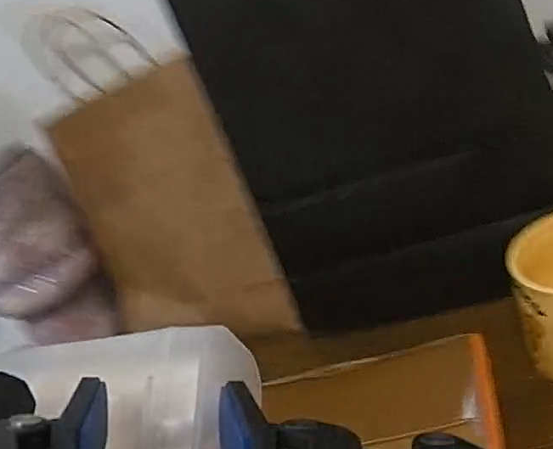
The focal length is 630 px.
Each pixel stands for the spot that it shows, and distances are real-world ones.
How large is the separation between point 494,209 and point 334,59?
0.540 ft

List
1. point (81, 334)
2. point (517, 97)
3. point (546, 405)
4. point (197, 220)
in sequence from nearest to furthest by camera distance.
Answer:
point (546, 405) < point (517, 97) < point (197, 220) < point (81, 334)

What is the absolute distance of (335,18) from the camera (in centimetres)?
43.5

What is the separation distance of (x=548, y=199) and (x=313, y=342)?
0.778 feet

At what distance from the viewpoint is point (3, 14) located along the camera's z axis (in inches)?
23.37

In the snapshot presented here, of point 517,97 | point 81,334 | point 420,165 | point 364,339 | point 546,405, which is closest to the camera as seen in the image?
point 546,405

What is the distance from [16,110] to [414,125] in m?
0.434

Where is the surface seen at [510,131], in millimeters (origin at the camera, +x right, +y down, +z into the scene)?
(173, -68, 436)

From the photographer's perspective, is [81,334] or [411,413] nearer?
[411,413]

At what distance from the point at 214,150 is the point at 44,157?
22.5 cm

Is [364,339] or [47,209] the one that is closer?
[364,339]

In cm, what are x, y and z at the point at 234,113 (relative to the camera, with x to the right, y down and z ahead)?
(-3.1, -8.7, 48.9)

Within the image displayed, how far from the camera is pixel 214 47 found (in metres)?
0.469

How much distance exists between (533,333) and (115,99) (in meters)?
0.407

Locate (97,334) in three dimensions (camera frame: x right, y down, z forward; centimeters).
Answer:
(-19.4, 12.1, 66.2)

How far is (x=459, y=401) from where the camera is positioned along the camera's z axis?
1.204ft

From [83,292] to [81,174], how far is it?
0.127 meters

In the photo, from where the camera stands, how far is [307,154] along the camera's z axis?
0.488 meters

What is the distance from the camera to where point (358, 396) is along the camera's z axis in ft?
1.284

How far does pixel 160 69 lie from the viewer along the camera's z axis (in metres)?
0.537

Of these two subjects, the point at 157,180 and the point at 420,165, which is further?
the point at 157,180

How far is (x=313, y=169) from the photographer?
0.493m

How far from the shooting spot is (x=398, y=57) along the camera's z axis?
435 millimetres
